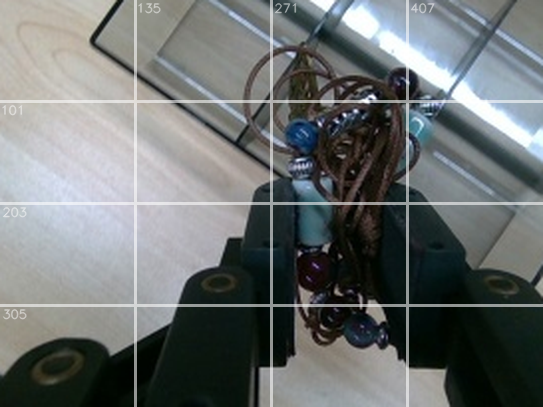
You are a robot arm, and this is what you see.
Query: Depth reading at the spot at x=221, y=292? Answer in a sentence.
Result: The camera sees the spot at x=221, y=292 at a depth of 7.1 cm.
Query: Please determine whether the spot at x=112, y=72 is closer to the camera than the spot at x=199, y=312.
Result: no
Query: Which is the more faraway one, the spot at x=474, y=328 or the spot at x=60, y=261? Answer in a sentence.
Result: As for the spot at x=474, y=328 and the spot at x=60, y=261, the farther away is the spot at x=60, y=261.
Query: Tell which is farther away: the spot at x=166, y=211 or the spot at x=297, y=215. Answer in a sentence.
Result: In this photo, of the spot at x=166, y=211 and the spot at x=297, y=215, the more distant one is the spot at x=166, y=211.
